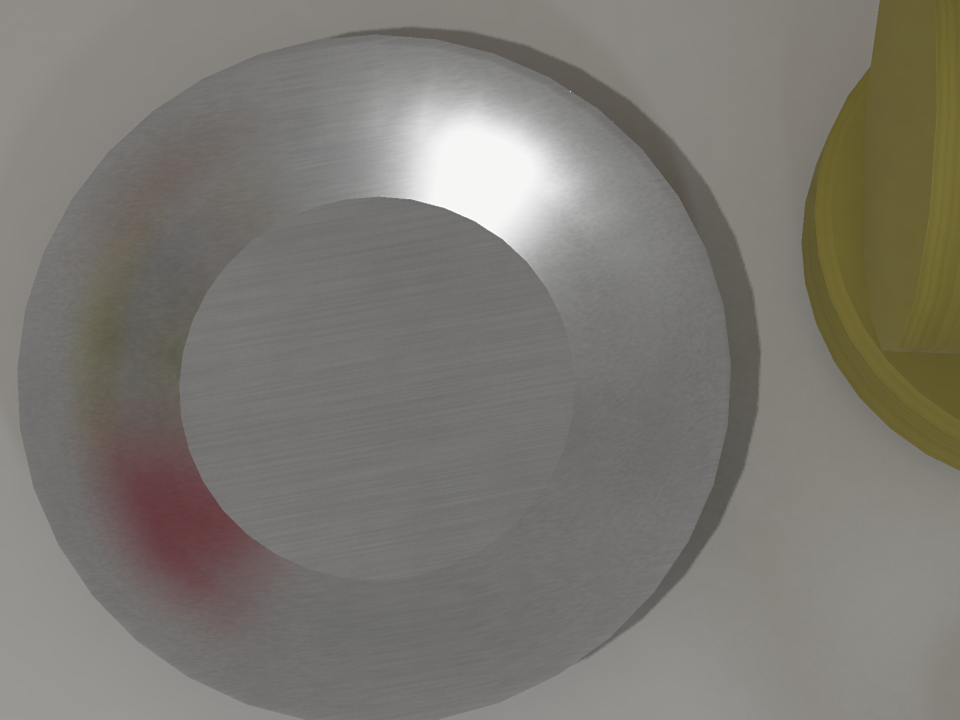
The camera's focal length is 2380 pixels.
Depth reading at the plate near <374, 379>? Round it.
69 cm
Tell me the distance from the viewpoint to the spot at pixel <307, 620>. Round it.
66 cm
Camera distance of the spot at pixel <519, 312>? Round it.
69 cm
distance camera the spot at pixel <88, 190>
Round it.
68 cm
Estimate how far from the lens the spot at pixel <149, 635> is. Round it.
65 cm
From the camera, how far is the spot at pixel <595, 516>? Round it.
67 cm
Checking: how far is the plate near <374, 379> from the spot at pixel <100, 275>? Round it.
8 cm
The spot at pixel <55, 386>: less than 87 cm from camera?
Yes
